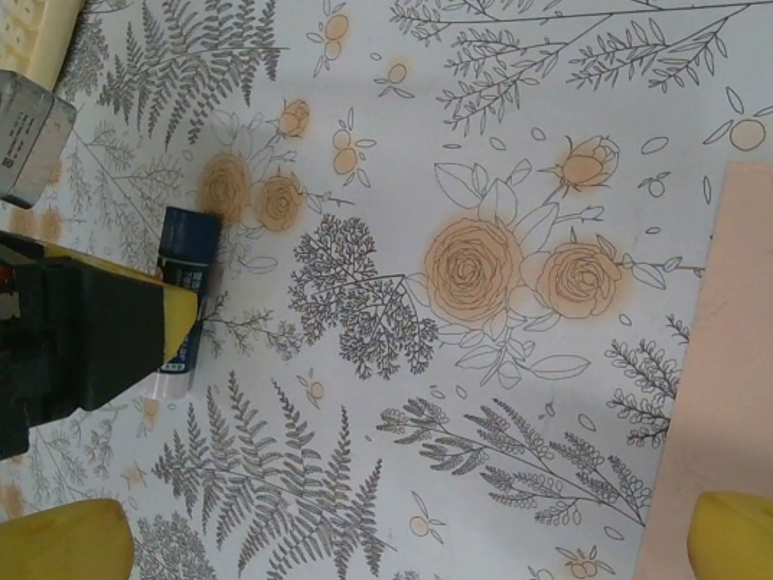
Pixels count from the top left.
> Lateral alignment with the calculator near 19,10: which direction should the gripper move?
left
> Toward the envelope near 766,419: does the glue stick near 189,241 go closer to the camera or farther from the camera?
closer
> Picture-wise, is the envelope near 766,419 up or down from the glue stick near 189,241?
down
